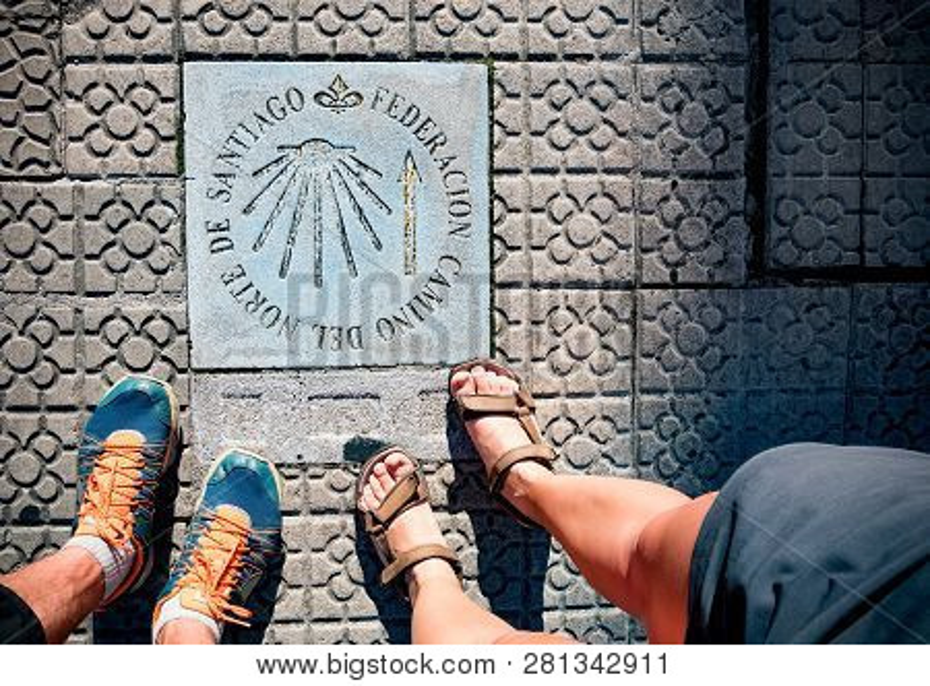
How far does the camera sit from the blue sneaker seen at (127,468)? I need it in centimetres. Format: JSON
=> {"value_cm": 147}
Kindly provide the distance between point (335,560) and point (58,184). I need it in centimetres. Format: JSON
=> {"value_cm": 60}
Let me know the depth of the brown leather sandal seen at (513,410). I need it in centimetres. Format: JSON
=> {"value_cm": 149}
is point (131,323) closer than 300 centimeters to the camera
Format: JSON
=> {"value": true}
